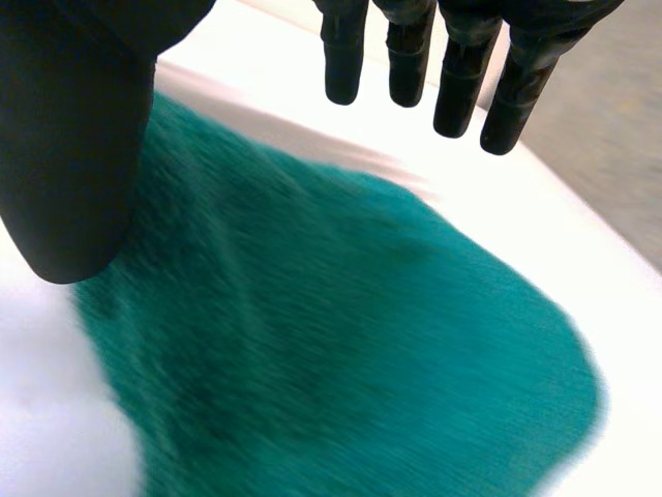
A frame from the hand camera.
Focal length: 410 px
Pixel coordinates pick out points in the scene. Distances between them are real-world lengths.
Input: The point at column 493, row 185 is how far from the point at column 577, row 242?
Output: It's about 13 centimeters.
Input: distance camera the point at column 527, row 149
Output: It's 77 centimeters away.
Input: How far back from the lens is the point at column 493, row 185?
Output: Somewhere near 51 centimeters.
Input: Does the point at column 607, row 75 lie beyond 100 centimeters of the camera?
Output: No
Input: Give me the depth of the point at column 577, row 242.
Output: Estimated at 51 centimeters.
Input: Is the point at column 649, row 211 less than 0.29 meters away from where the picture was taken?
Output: No
